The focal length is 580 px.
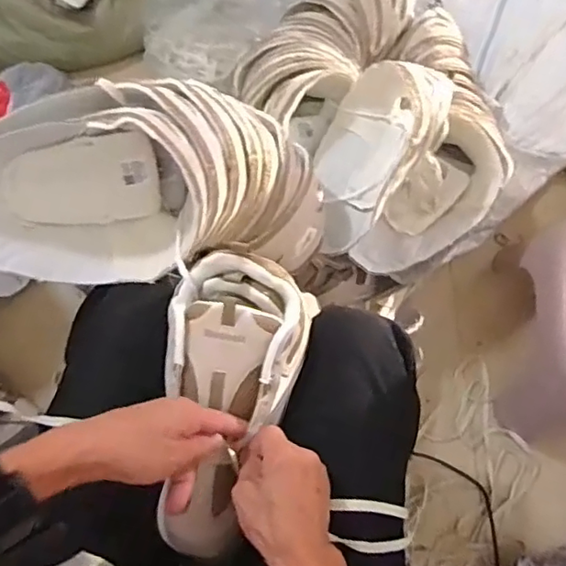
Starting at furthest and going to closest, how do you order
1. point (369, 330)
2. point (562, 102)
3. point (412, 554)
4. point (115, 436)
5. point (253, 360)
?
point (562, 102) → point (412, 554) → point (369, 330) → point (253, 360) → point (115, 436)

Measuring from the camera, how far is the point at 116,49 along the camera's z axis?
1043 mm

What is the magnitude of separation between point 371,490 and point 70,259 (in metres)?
0.353

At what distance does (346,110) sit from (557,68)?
1.301 ft

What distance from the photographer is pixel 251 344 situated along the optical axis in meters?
0.468

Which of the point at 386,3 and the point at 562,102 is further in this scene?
the point at 562,102

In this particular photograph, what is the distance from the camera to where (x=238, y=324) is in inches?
18.55

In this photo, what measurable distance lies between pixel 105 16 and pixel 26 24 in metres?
0.138

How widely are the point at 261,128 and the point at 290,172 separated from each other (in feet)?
0.178

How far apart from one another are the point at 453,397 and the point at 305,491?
0.503 metres

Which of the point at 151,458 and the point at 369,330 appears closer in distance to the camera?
the point at 151,458

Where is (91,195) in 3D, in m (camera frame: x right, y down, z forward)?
(-0.178, -0.080, 0.540)

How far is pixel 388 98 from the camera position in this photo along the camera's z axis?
0.741 m

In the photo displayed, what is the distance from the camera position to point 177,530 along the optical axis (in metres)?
0.461

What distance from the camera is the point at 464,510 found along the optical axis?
2.651 ft

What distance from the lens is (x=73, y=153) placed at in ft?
1.705

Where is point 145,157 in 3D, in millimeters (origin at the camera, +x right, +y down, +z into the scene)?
(-129, -117, 548)

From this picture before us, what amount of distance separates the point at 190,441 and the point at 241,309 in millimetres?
118

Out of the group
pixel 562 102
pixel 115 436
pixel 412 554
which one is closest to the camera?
pixel 115 436

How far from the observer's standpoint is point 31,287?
95.9 centimetres

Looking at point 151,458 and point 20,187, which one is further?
point 20,187

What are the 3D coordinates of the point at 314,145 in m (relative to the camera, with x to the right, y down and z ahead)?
(0.042, -0.181, 0.770)

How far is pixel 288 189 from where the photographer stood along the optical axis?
621mm
